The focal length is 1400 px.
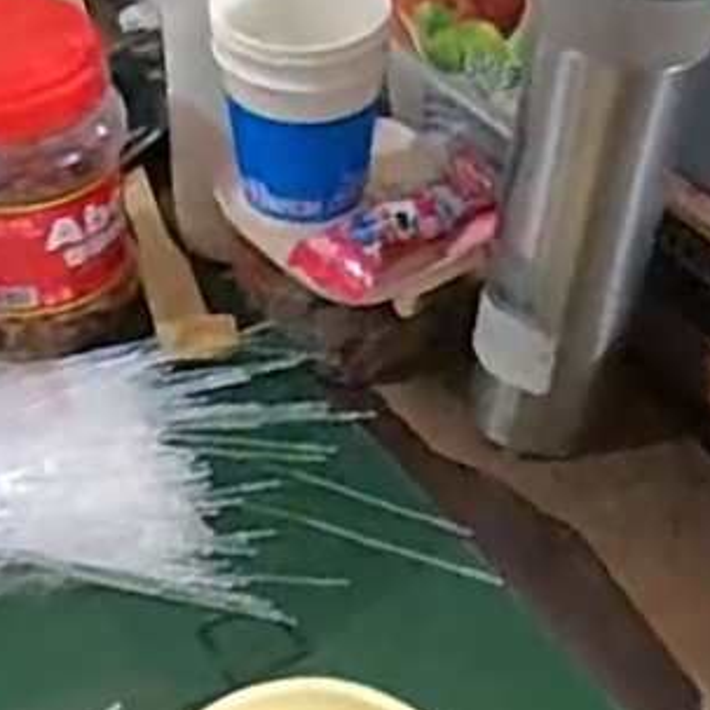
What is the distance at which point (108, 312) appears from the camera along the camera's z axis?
0.633 m

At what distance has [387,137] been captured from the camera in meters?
0.670

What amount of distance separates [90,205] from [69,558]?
0.165m

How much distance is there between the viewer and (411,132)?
66.9 centimetres

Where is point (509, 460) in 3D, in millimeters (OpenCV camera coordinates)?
(65, 44, 589)

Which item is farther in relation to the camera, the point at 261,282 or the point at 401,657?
the point at 261,282

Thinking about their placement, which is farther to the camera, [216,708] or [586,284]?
[586,284]

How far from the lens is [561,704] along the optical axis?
1.616 feet

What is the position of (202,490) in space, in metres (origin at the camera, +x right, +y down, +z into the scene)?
(-0.058, 0.052, 0.538)

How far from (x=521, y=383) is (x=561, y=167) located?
0.100 metres

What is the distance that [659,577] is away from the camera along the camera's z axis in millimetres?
546

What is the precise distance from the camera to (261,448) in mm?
555

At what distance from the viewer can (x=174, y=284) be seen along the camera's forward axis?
0.731m

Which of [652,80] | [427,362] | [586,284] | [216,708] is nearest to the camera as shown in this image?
[216,708]

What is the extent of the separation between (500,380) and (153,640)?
0.185 metres

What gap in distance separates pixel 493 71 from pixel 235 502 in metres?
0.217

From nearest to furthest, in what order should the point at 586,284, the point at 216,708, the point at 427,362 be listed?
the point at 216,708 < the point at 586,284 < the point at 427,362

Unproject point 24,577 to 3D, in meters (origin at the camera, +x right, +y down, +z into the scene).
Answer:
(-0.120, 0.081, 0.514)

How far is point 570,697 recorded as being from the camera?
1.621 ft

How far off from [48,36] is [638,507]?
0.309 m

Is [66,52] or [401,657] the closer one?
[401,657]

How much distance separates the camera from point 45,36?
57.6cm

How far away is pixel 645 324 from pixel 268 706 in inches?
9.79
